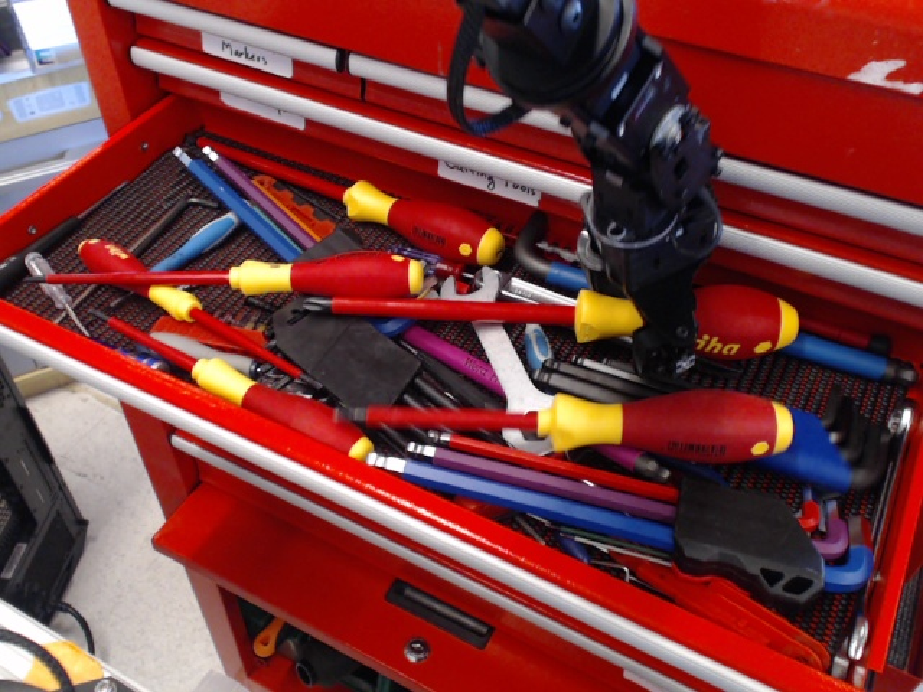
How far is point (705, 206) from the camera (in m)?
0.39
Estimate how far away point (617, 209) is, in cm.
37.6
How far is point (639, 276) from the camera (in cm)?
41.1
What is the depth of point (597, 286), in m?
0.48
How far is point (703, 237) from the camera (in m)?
0.41
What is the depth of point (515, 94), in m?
0.28
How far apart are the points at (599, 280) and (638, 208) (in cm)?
12.0
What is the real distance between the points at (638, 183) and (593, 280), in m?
0.13
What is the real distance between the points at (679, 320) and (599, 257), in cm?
6.8
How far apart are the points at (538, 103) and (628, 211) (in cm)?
11.2
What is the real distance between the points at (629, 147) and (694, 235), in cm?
10.3
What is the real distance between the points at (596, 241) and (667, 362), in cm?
7.5
